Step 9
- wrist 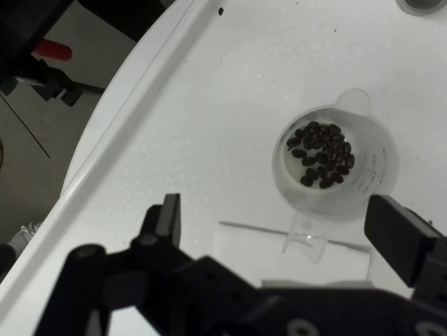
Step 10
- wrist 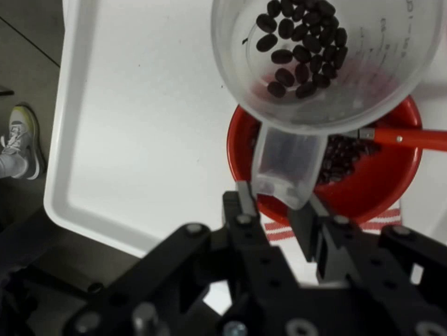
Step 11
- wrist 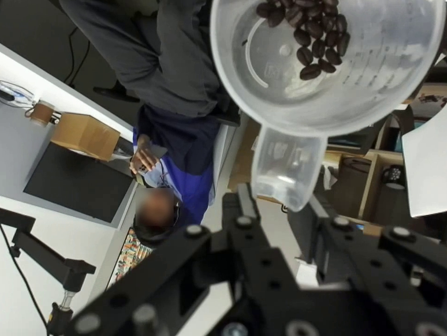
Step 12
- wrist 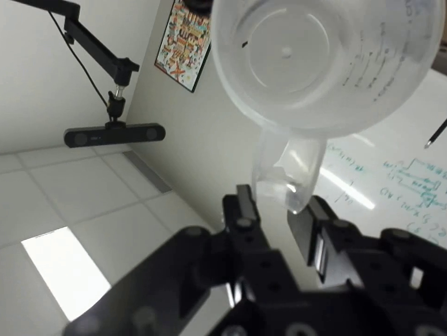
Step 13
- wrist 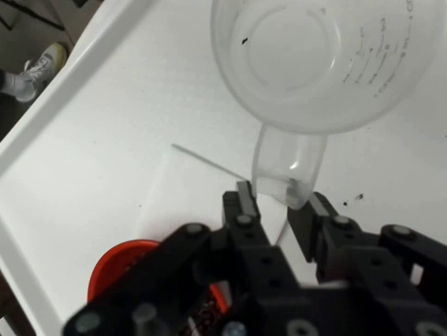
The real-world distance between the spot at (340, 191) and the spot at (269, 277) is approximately 0.24 m.
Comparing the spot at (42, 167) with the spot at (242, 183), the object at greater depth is the spot at (42, 167).
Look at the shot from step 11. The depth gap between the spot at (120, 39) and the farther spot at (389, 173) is 0.79 m.
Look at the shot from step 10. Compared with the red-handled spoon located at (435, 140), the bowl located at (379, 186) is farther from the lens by 0.08 m.
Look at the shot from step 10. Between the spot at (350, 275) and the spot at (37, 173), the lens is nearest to the spot at (350, 275).
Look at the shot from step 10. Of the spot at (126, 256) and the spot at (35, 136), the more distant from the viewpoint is the spot at (126, 256).
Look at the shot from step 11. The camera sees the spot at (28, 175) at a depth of 2.06 m.
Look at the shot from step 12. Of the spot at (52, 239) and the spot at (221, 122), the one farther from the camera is the spot at (221, 122).
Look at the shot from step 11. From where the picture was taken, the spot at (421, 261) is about 0.11 m away.
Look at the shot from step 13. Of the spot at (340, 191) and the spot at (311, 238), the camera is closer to the spot at (311, 238).
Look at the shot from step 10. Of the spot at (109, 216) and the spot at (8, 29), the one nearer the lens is the spot at (109, 216).
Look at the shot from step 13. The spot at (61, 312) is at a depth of 0.47 m.
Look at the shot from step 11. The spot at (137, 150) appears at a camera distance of 1.50 m.
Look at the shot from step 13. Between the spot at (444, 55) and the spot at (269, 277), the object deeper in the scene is the spot at (444, 55).
